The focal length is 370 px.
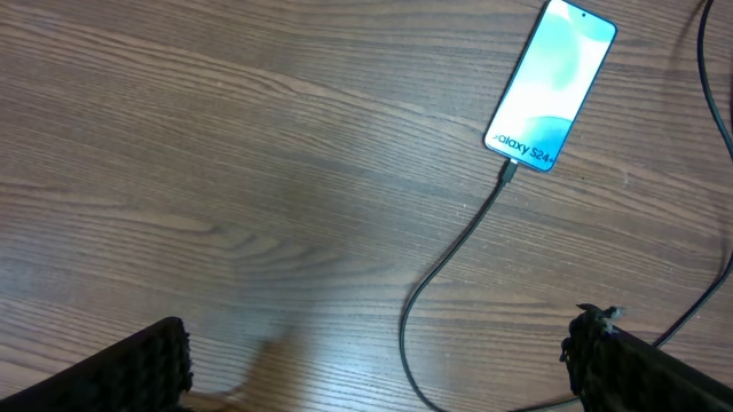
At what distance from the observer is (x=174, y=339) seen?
0.087 m

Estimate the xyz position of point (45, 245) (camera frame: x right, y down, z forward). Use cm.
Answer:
(-32.8, 3.9, 37.5)

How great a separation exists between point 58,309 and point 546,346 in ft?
1.698

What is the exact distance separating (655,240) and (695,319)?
0.334 ft

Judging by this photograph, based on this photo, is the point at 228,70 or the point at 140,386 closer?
the point at 140,386

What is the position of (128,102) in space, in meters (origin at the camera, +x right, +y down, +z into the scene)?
(-0.234, -0.103, 0.362)

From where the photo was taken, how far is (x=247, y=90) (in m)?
0.364

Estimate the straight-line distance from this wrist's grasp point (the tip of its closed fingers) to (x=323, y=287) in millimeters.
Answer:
300

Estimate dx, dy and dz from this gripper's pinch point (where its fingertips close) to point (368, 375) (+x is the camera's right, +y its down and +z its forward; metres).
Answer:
(0.002, 0.148, 0.303)

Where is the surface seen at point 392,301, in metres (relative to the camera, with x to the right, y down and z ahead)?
(0.026, 0.099, 0.391)

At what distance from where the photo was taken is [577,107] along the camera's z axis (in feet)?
1.199

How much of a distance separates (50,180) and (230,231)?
18.5cm

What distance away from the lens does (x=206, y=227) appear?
37.7 centimetres

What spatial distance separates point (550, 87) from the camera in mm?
363

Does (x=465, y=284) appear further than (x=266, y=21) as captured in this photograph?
Yes

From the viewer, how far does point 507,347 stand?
1.310ft

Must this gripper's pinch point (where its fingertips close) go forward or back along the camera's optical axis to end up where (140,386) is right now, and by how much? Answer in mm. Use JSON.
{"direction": "back", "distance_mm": 20}

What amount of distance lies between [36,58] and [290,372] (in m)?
0.401

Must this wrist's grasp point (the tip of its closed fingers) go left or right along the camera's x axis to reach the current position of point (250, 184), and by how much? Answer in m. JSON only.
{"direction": "left", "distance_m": 0.117}

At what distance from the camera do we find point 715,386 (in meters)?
0.061

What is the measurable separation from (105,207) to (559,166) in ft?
1.519

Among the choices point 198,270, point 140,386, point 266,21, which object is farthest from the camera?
point 198,270

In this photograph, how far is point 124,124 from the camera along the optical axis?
364mm

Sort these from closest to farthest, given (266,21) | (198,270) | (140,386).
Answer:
(140,386)
(266,21)
(198,270)

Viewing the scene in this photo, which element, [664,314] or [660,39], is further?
[664,314]

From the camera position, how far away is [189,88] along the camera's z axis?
362mm

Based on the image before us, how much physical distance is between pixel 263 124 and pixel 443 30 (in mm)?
199
